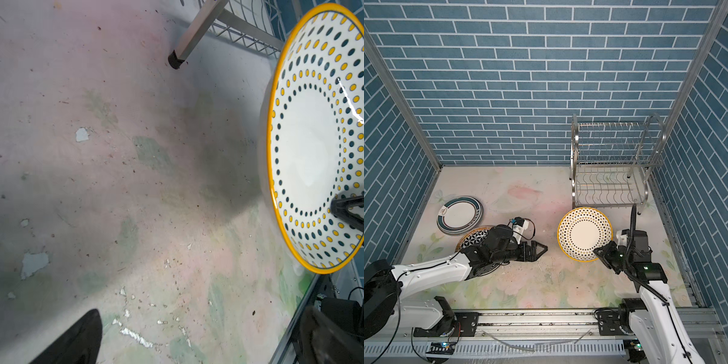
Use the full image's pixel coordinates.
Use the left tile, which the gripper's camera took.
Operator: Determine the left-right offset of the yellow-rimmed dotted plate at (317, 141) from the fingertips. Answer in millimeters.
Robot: 125 millimeters to the right
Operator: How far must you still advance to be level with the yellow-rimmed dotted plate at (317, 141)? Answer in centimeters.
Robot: 15.7 centimeters
